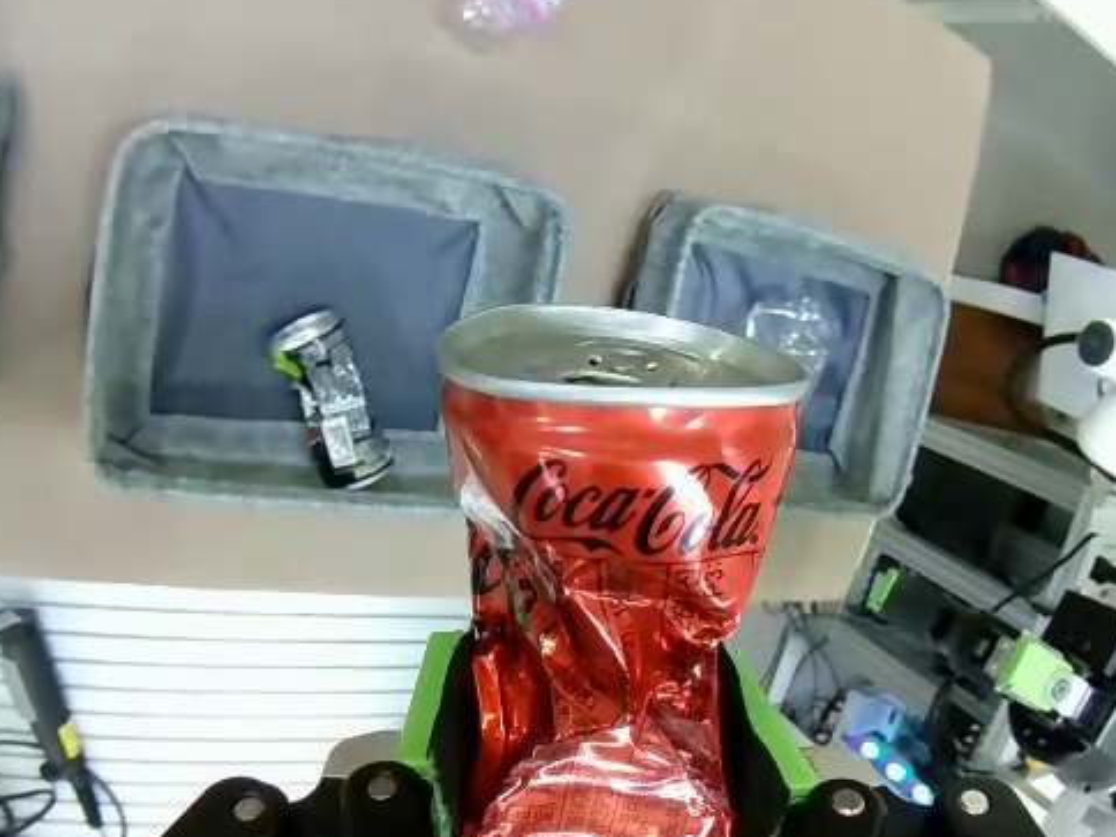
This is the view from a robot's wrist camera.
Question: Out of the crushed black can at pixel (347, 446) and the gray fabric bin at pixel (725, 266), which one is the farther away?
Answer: gray fabric bin

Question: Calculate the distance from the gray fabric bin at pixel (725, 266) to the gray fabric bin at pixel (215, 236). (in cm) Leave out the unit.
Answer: 39.0

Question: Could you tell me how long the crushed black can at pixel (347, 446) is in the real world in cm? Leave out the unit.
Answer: 11.6

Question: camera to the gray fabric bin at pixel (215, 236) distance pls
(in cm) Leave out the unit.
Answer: 49.7

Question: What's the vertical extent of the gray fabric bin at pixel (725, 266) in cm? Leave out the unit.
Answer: 7.4

